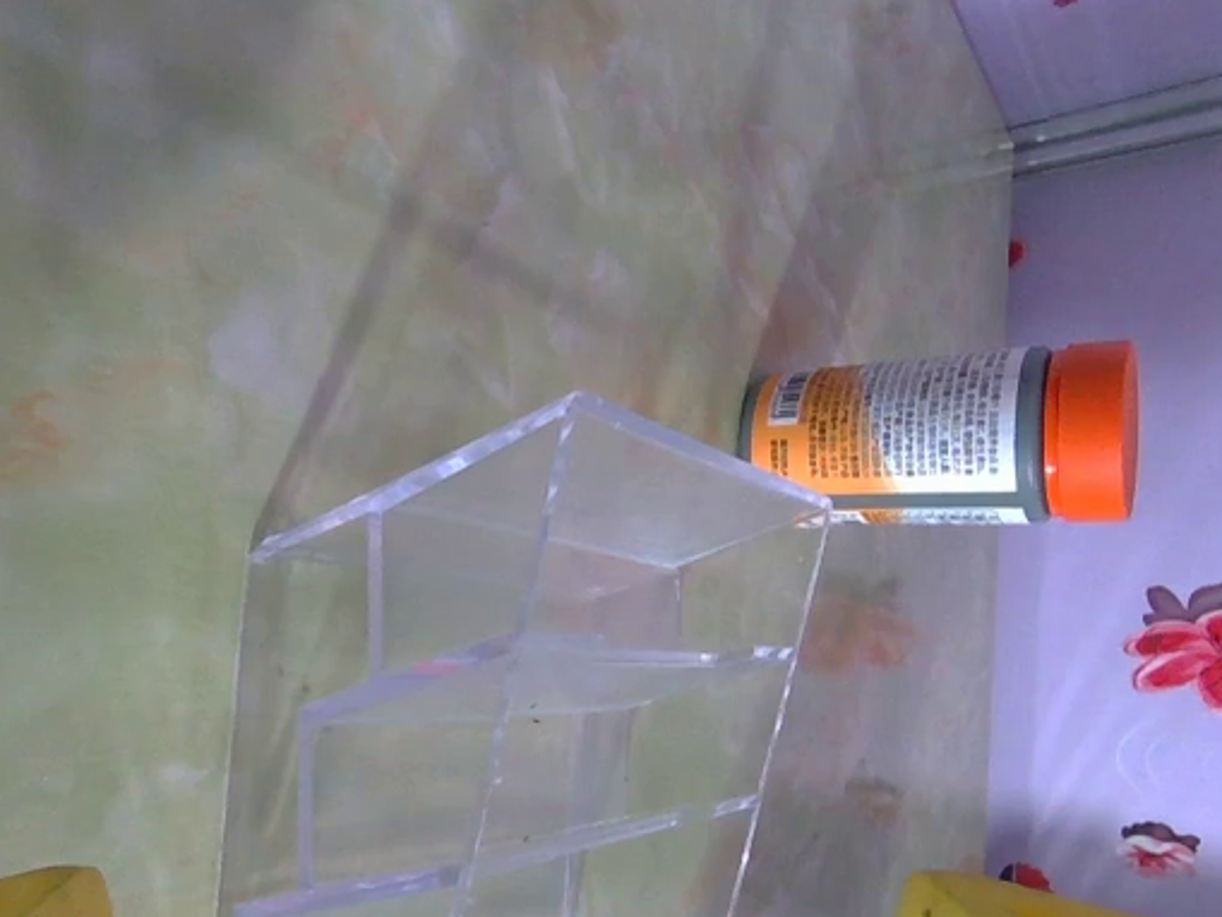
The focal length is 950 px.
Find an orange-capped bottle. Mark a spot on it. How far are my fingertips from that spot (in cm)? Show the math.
Where the fingertips would meet: pixel (500, 858), depth ~ 9.5 cm
Orange-capped bottle: pixel (1014, 433), depth ~ 26.3 cm
Forward = object depth - fingertip depth = 26.3 - 9.5 = 16.8 cm
Right of the fingertips ~ 14.6 cm
Down from the fingertips ~ -6.6 cm
Distance = sqrt(forward**2 + right**2 + down**2) = sqrt(16.8**2 + 14.6**2 + (-6.6)**2) = 23.2 cm
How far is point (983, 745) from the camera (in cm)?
63.2
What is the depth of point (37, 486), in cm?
13.4
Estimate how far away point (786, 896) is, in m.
0.36
